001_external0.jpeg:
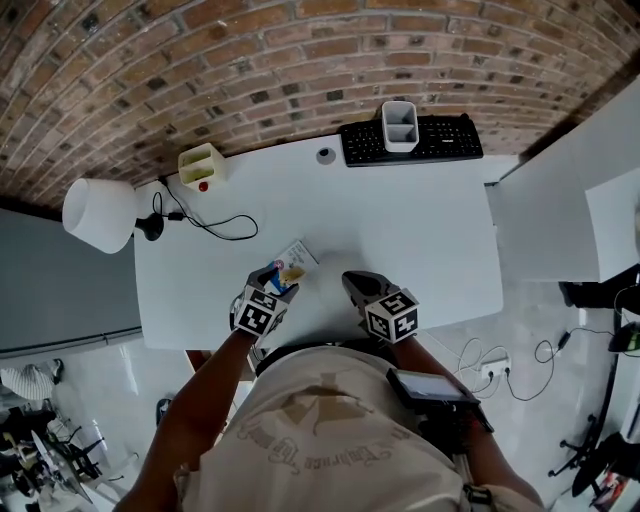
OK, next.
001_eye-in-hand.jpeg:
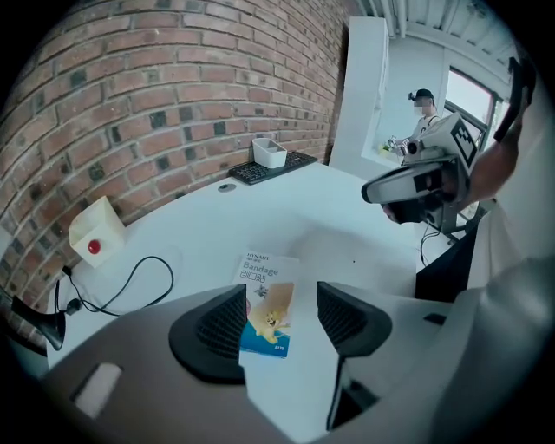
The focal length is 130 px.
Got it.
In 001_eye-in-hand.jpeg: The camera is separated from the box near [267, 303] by 147 millimeters.
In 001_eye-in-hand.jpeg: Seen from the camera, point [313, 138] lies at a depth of 813 millimeters.
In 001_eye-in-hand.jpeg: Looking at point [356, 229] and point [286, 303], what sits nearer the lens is point [286, 303].
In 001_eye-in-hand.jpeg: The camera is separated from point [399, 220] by 164 millimeters.
